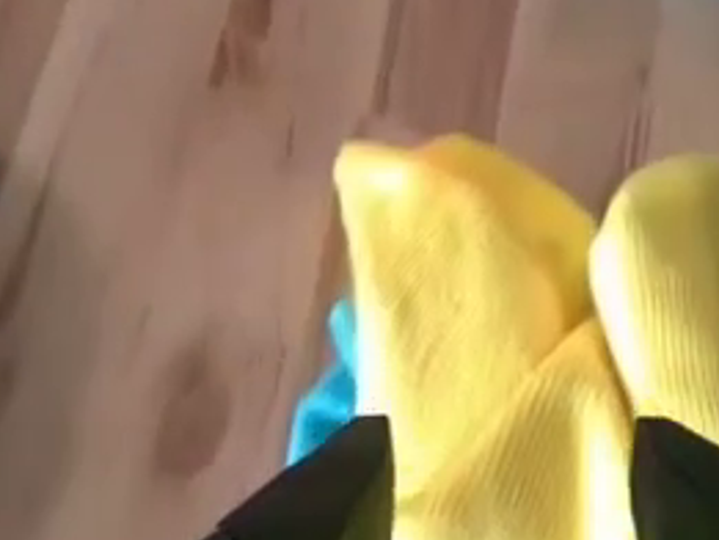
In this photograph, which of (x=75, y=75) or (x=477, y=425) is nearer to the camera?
(x=477, y=425)

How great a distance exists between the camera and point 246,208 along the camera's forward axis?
25.9cm

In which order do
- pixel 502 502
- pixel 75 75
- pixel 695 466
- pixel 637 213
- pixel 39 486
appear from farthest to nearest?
pixel 75 75, pixel 39 486, pixel 637 213, pixel 502 502, pixel 695 466

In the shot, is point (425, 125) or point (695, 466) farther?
point (425, 125)

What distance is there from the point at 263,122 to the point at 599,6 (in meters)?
0.122

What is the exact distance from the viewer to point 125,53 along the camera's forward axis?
0.874 ft

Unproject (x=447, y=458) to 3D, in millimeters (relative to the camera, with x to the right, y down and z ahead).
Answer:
(19, 40, 186)

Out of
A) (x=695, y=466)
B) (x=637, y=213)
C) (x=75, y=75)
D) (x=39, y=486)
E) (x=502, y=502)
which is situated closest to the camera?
(x=695, y=466)

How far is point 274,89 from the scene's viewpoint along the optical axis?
0.271 meters

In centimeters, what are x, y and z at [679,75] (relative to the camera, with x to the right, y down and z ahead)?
(10.8, -6.6, 29.6)

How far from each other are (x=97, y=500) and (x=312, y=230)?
92 mm

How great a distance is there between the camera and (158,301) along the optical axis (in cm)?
24.7

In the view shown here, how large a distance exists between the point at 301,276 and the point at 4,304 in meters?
0.078

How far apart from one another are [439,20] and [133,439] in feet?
0.518

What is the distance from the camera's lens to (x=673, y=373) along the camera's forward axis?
183 mm

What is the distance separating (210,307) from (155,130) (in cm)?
5.4

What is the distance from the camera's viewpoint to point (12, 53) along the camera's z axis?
0.262 metres

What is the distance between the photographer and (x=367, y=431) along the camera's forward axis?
9.9 centimetres

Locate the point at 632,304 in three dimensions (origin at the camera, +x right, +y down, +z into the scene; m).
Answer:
(0.059, 0.008, 0.189)

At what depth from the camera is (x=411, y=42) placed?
283 millimetres

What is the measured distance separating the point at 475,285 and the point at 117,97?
125 millimetres

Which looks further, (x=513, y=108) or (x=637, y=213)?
(x=513, y=108)

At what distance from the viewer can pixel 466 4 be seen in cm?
29.0
